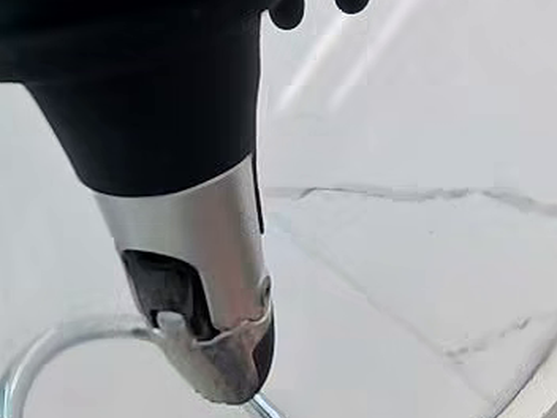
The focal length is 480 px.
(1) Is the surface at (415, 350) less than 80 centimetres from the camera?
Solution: Yes.
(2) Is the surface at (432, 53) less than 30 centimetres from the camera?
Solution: No.
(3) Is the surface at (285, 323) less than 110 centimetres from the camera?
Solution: Yes.
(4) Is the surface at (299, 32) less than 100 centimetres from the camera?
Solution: Yes.
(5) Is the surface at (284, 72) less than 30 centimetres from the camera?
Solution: No.
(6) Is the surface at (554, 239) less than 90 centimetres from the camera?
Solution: Yes.
